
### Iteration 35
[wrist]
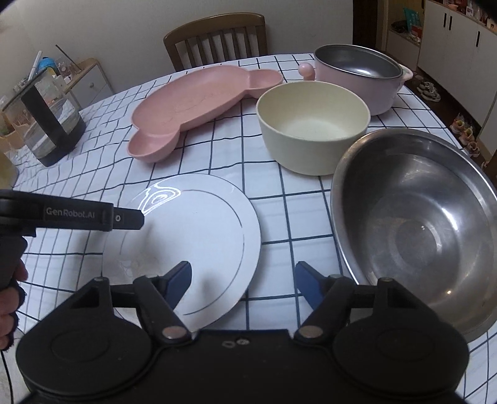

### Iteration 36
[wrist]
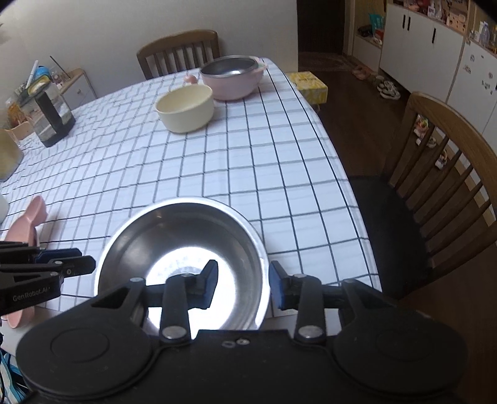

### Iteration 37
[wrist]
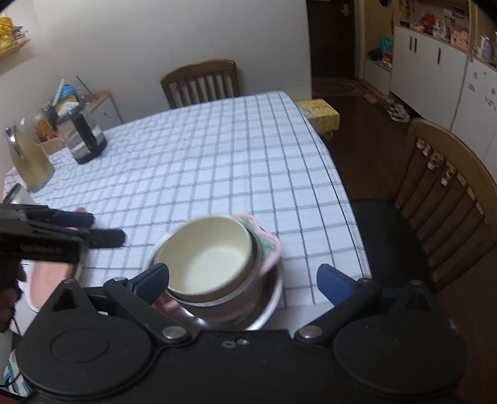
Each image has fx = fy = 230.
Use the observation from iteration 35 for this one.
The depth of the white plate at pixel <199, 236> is 8.2 inches.
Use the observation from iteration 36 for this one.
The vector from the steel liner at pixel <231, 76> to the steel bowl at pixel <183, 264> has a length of 14.0 inches.
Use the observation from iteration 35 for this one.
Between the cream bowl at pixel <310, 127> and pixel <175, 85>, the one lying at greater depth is pixel <175, 85>.
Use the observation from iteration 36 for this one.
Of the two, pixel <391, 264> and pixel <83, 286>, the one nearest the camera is pixel <83, 286>.
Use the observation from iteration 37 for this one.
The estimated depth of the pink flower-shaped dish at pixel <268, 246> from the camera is 10.1 inches.
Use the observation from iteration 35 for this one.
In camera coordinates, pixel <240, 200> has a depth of 8.6 inches.
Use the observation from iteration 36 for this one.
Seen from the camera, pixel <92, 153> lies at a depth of 16.9 inches.
